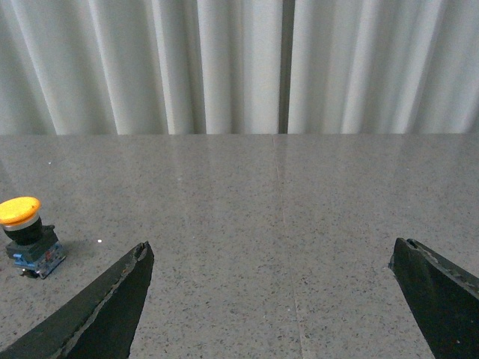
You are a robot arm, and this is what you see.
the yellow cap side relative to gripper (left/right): Left.
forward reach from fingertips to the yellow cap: 134 mm.
